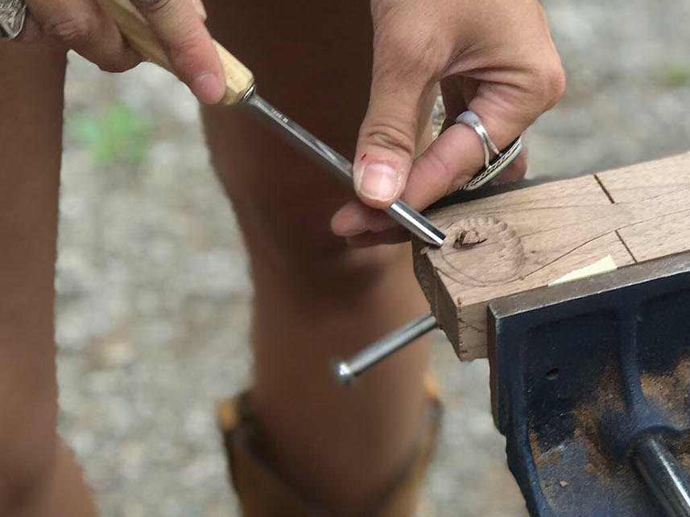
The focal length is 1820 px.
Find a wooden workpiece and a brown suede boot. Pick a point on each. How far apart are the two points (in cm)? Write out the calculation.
Wooden workpiece: at (640, 219), depth: about 78.2 cm
Brown suede boot: at (295, 514), depth: about 115.6 cm
Offset in the image plane: about 25.2 cm
Depth offset = 115.6 - 78.2 = 37.4 cm
Straight-line distance = sqrt(offset in the image plane^2 + depth offset^2) = sqrt(25.2^2 + 37.4^2) = 45.1 cm
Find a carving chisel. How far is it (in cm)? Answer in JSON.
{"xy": [236, 84], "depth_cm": 78.1}
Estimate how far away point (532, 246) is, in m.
0.770
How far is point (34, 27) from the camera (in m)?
0.763
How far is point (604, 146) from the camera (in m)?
1.580
